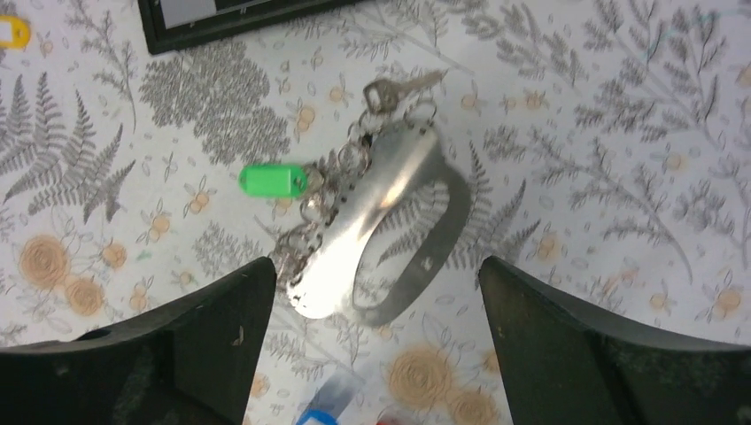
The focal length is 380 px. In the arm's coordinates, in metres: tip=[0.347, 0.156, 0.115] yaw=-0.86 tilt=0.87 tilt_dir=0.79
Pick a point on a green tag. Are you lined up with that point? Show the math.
Green tag: pixel (269, 181)
Where the gripper would land, going straight down: (395, 242)
Error right in the image: about -0.085 m
Error up in the image: about 0.043 m
Image right, in the arm's axes = (cos(yaw), sin(yaw)) = (cos(-0.86), sin(-0.86)) = (0.652, -0.758)
Image up, in the arm's axes = (-sin(yaw), cos(yaw)) = (0.758, 0.652)
Move = error right * image right + error up * image up = -0.085 * (0.652, -0.758) + 0.043 * (0.758, 0.652) = (-0.023, 0.092) m
Target = tip + move = (0.347, 0.156) + (-0.023, 0.092) = (0.324, 0.248) m
Distance to move = sqrt((-0.023)^2 + 0.092^2) = 0.095 m
Lined up (within 0.02 m)? 0.095 >= 0.02, so no
